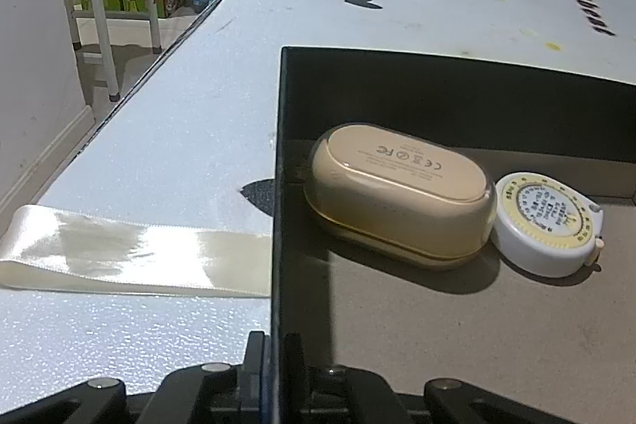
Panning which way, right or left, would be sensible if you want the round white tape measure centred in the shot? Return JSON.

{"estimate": "right"}

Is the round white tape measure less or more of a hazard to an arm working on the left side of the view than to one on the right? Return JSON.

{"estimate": "less"}

